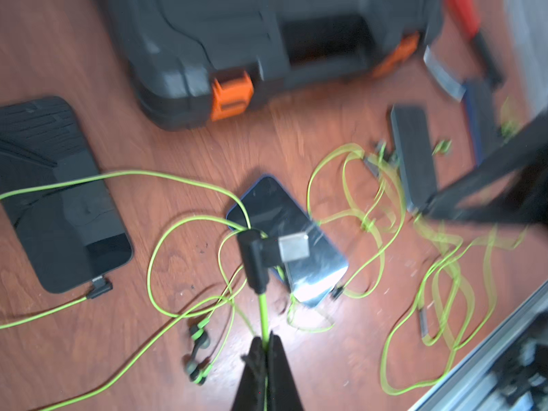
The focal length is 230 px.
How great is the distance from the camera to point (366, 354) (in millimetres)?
299

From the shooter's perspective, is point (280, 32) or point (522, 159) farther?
point (280, 32)

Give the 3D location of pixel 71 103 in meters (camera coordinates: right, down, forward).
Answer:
(-0.188, -0.088, 0.210)

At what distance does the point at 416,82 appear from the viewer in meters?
0.383

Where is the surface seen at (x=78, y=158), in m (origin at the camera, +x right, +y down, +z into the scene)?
(-0.175, -0.040, 0.202)

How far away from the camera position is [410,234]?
346 millimetres

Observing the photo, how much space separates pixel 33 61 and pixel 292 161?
26.2cm

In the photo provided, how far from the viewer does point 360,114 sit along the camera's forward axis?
1.093 ft

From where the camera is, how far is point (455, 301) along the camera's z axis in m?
0.371

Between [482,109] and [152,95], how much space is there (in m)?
0.539

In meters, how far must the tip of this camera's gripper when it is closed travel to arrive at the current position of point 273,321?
0.179

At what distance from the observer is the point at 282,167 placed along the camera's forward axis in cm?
28.1

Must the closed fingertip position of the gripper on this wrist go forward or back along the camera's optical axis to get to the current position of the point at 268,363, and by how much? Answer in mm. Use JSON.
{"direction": "back", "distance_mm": 17}

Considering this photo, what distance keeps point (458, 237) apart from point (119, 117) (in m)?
0.501

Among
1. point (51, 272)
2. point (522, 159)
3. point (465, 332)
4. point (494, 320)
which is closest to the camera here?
point (522, 159)

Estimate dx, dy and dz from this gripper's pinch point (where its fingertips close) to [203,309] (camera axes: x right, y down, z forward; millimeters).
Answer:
(-70, 47, 139)

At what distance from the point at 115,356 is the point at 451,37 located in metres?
0.657

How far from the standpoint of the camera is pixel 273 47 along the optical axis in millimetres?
199

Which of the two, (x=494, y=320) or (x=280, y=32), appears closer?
(x=280, y=32)

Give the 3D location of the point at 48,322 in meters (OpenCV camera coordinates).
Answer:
(-0.193, 0.093, 0.187)

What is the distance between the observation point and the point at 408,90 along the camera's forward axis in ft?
1.227

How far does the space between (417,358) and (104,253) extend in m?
0.416

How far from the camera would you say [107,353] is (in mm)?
200

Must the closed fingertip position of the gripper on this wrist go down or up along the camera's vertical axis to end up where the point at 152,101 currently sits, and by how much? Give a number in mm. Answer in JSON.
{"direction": "up", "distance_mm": 128}

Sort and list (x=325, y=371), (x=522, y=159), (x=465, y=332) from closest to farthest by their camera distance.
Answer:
(x=522, y=159)
(x=325, y=371)
(x=465, y=332)

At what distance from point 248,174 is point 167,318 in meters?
0.162

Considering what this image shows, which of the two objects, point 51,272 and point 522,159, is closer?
point 522,159
